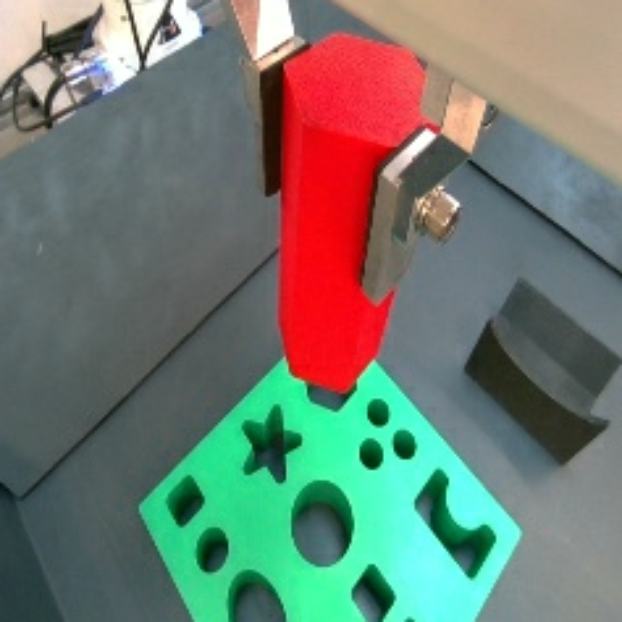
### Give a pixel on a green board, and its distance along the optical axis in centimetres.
(211,505), 34.1 cm

